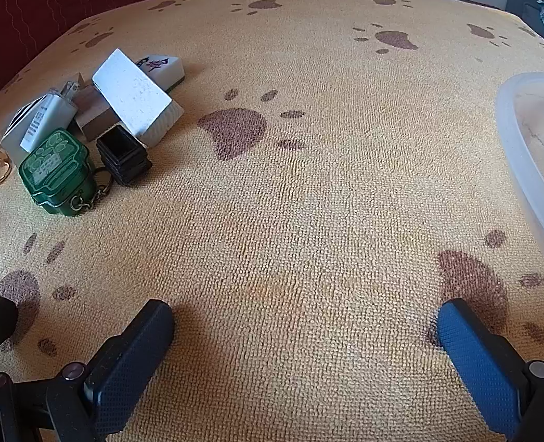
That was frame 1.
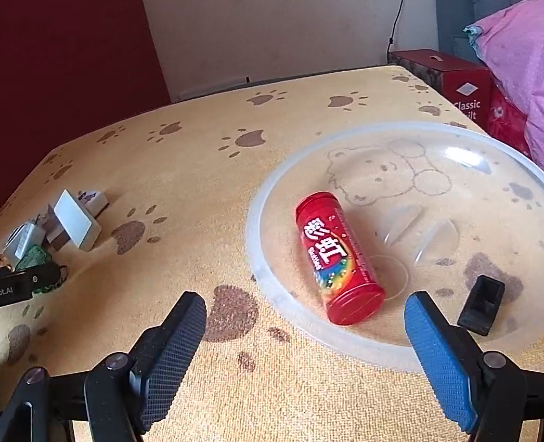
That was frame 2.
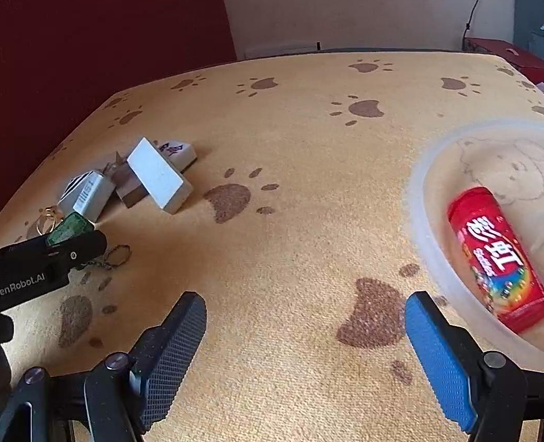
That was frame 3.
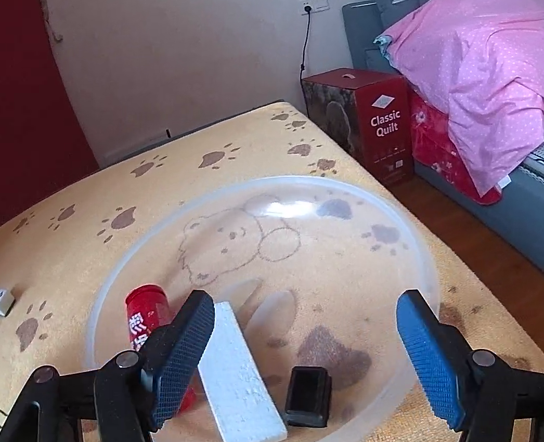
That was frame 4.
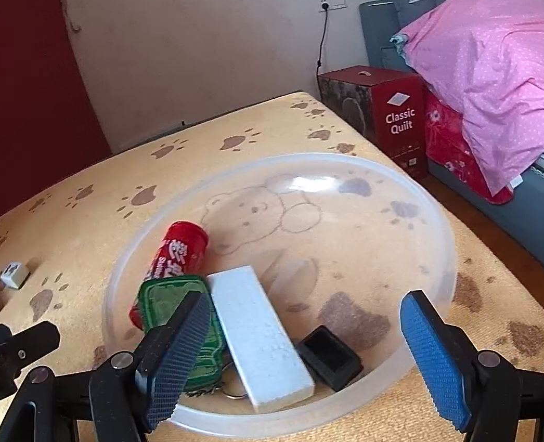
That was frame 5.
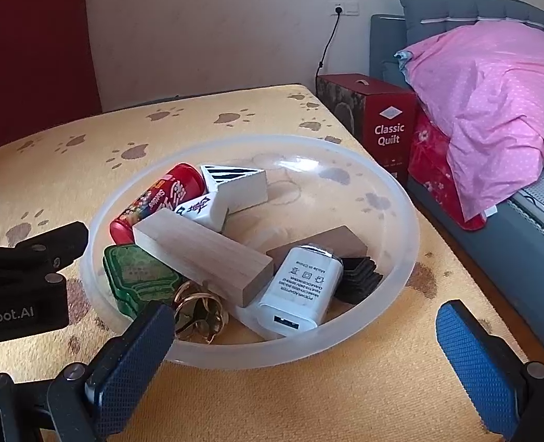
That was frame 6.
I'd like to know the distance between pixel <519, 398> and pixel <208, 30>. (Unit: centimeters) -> Approximately 175.6 cm.
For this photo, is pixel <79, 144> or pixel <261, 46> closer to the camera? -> Pixel <79, 144>.
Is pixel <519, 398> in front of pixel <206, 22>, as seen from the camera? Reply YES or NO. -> YES.
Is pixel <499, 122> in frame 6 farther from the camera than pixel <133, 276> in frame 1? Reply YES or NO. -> YES.
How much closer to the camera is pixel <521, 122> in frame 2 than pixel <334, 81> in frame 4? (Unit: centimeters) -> 40.6 cm.
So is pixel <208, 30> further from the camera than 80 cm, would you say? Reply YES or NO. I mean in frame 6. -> YES.
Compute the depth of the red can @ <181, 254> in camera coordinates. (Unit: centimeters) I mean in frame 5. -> Approximately 21.9 cm.
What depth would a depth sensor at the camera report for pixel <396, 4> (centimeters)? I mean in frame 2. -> Approximately 131.0 cm.
